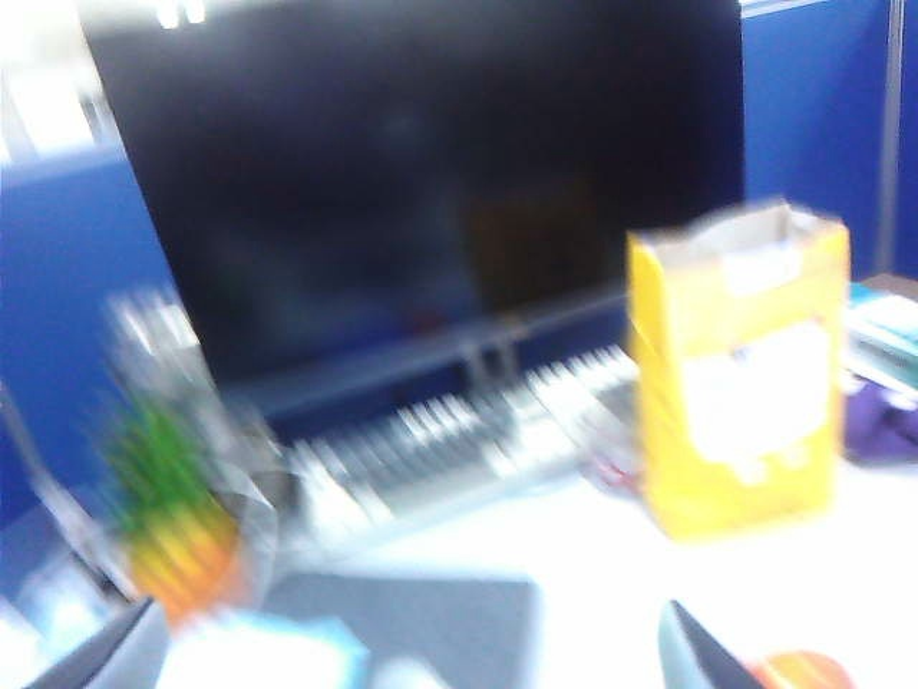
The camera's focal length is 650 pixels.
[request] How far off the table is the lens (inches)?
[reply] 16.6
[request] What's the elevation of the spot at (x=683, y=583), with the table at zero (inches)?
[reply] 0.0
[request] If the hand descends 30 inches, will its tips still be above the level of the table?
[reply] nope
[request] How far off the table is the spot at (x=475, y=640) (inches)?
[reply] 0.9
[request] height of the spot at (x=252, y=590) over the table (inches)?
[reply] 1.0
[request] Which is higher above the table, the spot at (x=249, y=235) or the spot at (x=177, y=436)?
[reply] spot at (x=249, y=235)
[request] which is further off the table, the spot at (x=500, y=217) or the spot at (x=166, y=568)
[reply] spot at (x=500, y=217)
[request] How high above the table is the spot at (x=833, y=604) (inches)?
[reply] 0.0
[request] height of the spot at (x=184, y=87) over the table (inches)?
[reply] 17.9
